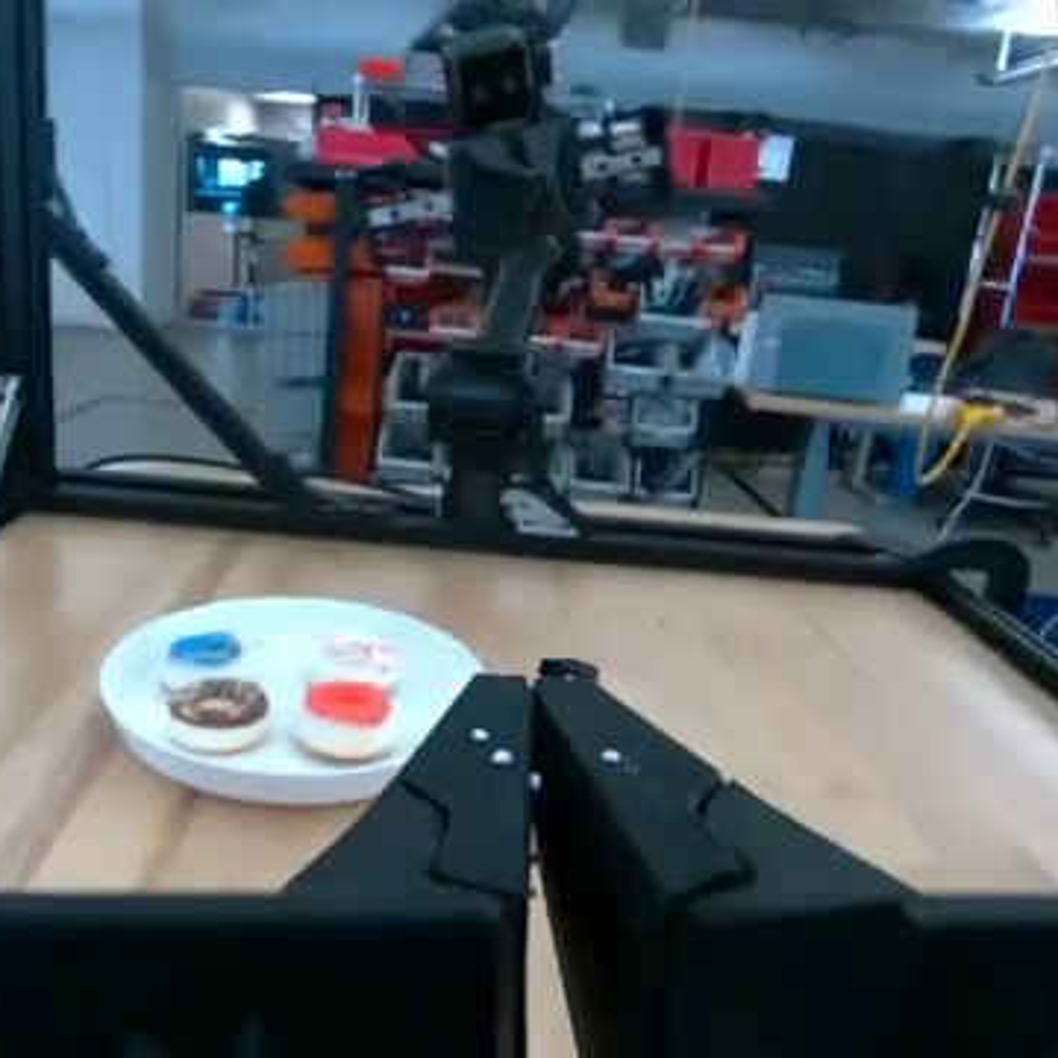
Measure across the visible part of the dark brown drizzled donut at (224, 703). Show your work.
True span ≈ 4.7 cm
Edge pixels: (168, 703), (268, 703)
Span in the image = 268 - 168 = 100 px
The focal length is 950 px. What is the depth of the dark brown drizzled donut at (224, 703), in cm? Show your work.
Depth = focal length × true span / span in the image = 950 × 4.7 / 100 = 44.6 cm
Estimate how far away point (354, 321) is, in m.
2.74
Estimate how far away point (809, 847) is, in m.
0.06
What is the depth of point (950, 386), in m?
2.57
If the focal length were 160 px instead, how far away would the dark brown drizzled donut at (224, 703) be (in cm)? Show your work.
Depth = focal length × true span / span in the image = 160 × 4.7 / 100 = 7.5 cm
